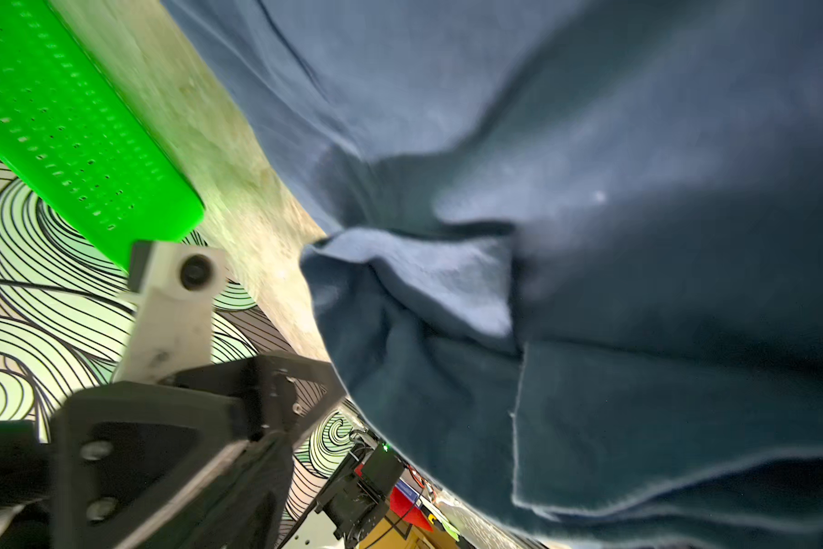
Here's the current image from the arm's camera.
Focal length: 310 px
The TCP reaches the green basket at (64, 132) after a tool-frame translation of 32.2 cm to the left, 6.9 cm up and 22.5 cm forward.
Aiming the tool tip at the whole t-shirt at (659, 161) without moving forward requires 4.4 cm to the right and 7.9 cm up.
